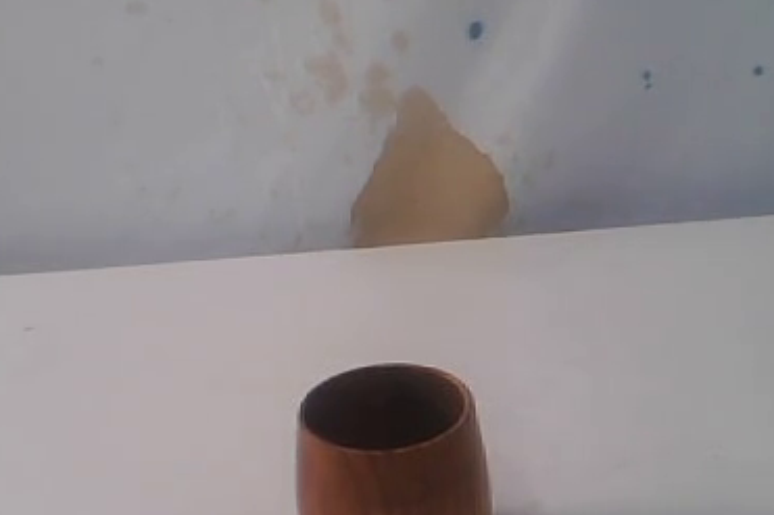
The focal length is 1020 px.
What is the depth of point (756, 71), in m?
0.649
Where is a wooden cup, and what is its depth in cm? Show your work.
Pixel: (393, 482)
Edges: (297, 485), (489, 485)
Apparent span = 489 - 297 = 192 px
Actual span ≈ 7.2 cm
Depth = focal length * actual span / apparent span = 1020 * 7.2 / 192 = 38.2 cm
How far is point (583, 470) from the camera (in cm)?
46.2
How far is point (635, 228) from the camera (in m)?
0.690
